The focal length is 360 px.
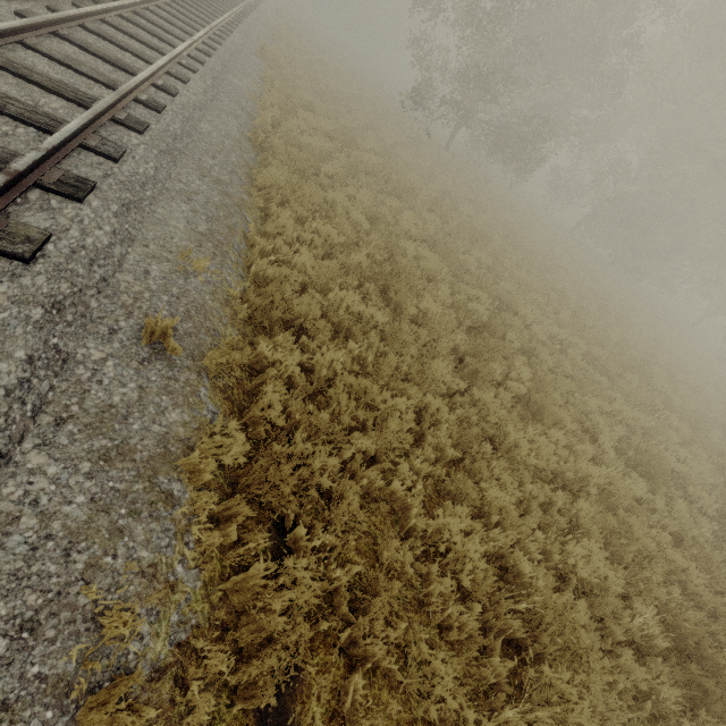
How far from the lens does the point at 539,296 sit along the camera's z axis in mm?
11750

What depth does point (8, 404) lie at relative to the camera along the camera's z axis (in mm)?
2475

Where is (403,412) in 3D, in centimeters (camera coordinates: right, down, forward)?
(53, 65, 482)

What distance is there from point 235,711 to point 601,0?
31.9 m

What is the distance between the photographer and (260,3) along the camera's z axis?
27.9 meters

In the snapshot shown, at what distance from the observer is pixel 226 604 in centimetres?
278

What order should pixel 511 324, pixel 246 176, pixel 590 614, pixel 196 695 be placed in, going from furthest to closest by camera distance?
pixel 511 324 → pixel 246 176 → pixel 590 614 → pixel 196 695

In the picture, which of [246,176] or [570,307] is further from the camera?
[570,307]

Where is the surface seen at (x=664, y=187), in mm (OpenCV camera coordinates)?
(19251, -11203, 23203)

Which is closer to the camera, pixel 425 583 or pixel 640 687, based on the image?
pixel 425 583

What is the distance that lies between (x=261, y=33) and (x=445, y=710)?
27.3 metres

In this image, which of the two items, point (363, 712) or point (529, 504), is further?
point (529, 504)

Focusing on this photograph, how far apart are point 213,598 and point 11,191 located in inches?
165

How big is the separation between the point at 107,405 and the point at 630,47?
2943 centimetres

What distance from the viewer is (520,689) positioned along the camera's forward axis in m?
3.60

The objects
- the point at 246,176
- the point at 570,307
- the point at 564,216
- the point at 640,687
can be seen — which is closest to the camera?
the point at 640,687

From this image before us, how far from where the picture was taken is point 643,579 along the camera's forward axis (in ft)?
16.8

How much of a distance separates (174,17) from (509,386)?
15.2 meters

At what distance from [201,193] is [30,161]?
7.46 ft

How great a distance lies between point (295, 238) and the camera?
6934mm

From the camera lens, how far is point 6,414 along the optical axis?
8.00 feet
